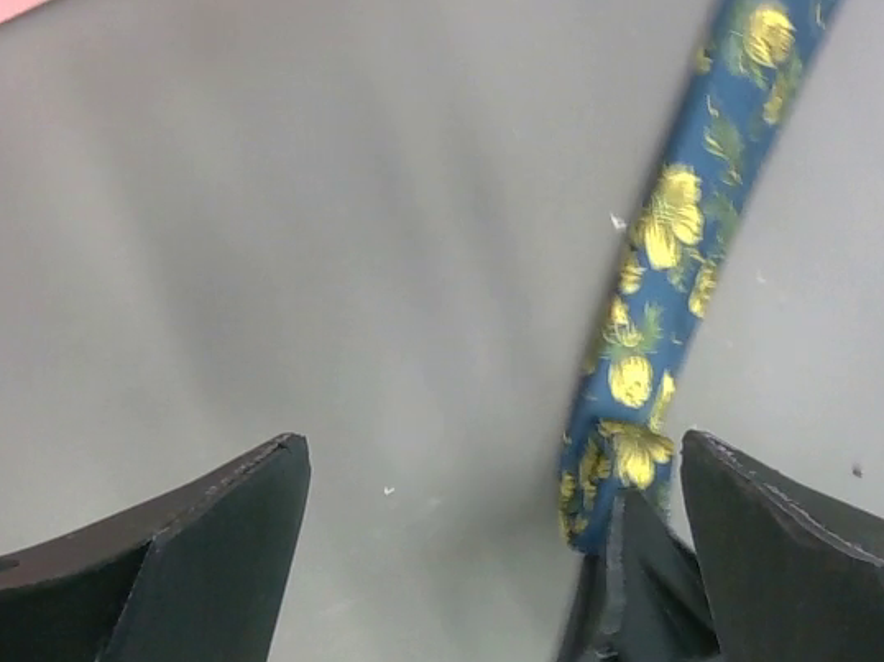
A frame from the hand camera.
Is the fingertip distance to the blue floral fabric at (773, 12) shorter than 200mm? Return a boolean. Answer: False
